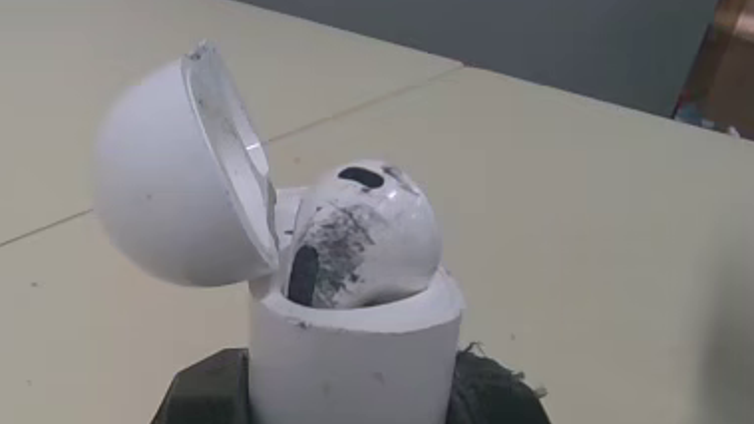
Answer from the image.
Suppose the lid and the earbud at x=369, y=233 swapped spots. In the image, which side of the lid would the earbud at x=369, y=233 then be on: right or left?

Left.

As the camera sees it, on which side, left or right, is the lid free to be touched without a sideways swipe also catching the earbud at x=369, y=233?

Left.

